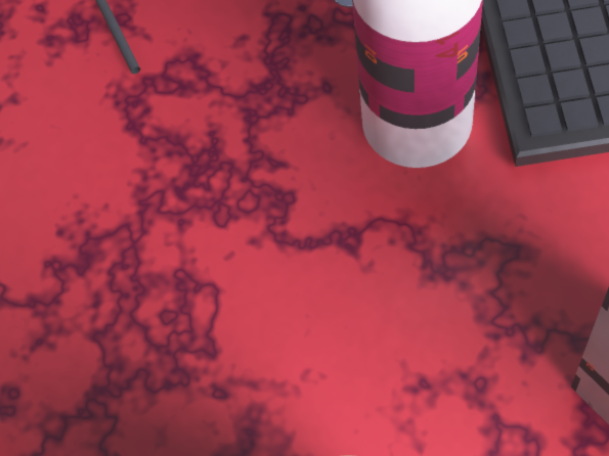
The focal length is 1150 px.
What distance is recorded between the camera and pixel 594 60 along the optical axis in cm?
61.4

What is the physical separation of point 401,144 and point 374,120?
0.02m

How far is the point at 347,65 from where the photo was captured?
0.65m

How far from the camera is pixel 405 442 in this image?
549 mm

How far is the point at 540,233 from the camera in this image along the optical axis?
0.59 metres

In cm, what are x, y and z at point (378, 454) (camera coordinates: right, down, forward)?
(3.5, 10.8, 54.7)

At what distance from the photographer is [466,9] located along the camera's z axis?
19.83 inches

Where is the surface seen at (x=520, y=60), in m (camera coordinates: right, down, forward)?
(0.116, -0.090, 0.618)

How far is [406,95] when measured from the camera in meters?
0.55

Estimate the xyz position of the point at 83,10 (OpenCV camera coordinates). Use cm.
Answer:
(-13.1, -12.9, 68.1)

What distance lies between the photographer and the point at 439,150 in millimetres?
602

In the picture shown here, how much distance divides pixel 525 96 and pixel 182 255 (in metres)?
0.20

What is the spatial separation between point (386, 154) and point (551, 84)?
96 mm

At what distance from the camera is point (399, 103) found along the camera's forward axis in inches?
22.06

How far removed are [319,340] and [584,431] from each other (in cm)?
13.5

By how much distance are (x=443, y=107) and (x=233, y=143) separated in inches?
4.99

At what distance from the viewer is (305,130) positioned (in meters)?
0.63

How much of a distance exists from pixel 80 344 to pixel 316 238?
0.13 metres
